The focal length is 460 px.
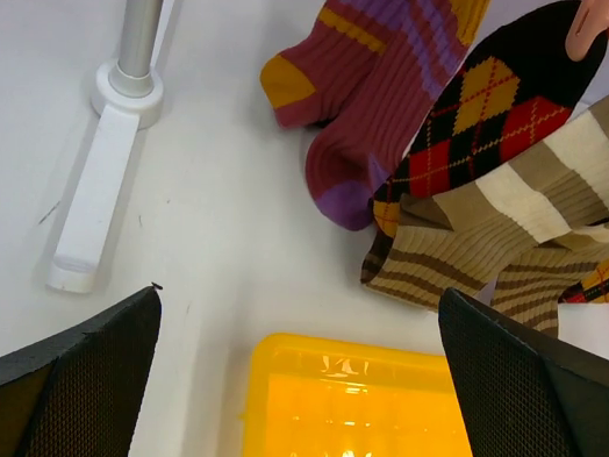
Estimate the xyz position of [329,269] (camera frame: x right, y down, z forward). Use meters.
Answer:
(0.022, 0.036, 0.397)

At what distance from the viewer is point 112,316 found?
0.116 metres

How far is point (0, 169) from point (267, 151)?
215 millimetres

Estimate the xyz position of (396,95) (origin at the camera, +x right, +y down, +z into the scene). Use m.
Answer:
(0.060, -0.086, 0.301)

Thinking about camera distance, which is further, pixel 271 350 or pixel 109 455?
pixel 271 350

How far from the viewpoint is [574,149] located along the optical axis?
236 mm

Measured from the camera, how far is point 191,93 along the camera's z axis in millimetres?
434

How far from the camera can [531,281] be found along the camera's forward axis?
37.4cm

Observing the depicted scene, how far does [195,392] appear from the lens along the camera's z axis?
0.315 metres

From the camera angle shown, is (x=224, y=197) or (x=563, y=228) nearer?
(x=563, y=228)

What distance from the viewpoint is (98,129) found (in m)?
0.359

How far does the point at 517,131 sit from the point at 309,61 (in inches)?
6.86

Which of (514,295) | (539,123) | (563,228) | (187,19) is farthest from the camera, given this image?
(187,19)

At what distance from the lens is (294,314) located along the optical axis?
0.367 metres

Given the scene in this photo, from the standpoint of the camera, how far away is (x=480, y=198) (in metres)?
0.281

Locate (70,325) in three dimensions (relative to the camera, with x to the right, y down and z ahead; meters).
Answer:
(-0.160, 0.066, 0.309)

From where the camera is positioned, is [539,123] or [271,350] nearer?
[539,123]

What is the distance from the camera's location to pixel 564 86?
0.224 m

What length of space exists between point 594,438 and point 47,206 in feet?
1.193

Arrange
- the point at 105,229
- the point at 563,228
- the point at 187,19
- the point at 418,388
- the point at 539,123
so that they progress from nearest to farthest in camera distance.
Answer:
the point at 539,123, the point at 563,228, the point at 105,229, the point at 418,388, the point at 187,19

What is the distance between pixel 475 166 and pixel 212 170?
0.736 ft

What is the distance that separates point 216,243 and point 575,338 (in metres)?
0.372

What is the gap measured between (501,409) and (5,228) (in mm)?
342
